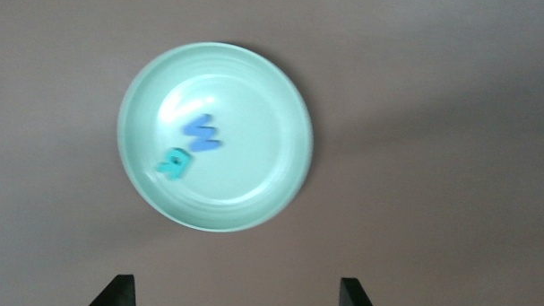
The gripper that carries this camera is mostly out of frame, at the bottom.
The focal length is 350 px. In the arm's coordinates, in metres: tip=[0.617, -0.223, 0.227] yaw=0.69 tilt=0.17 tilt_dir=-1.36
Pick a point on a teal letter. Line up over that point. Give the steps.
Teal letter: pixel (175, 162)
Where the gripper would land: (266, 172)
Gap right in the picture ≈ -0.101 m
Gap up in the picture ≈ 0.011 m
Picture right, in the arm's axes = (cos(yaw), sin(yaw)) = (cos(0.69), sin(0.69)) = (0.771, 0.637)
Picture up, in the arm's axes = (-sin(yaw), cos(yaw)) = (-0.637, 0.771)
Move = gap right * picture right + gap up * picture up = -0.101 * (0.771, 0.637) + 0.011 * (-0.637, 0.771) = (-0.085, -0.056) m
Target = tip + move = (0.617, -0.223) + (-0.085, -0.056) = (0.532, -0.279) m
Length of the move = sqrt((-0.085)^2 + (-0.056)^2) = 0.102 m
Already lined up (within 0.02 m)? 0.102 >= 0.02, so no
